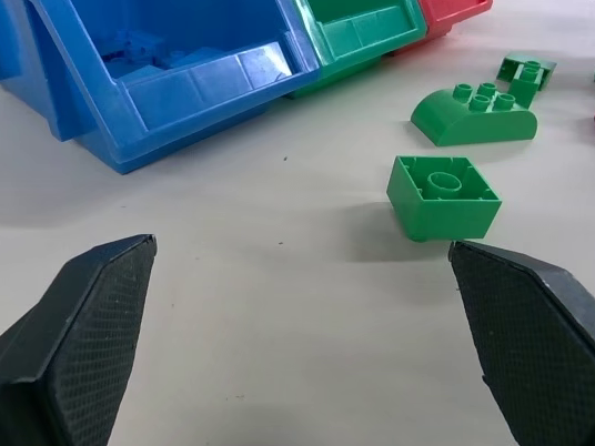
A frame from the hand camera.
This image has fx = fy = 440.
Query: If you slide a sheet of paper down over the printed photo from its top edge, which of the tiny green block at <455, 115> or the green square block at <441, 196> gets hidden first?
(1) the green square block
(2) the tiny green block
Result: 2
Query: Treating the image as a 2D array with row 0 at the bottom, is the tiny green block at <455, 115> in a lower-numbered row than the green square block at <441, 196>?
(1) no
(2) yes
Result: 1
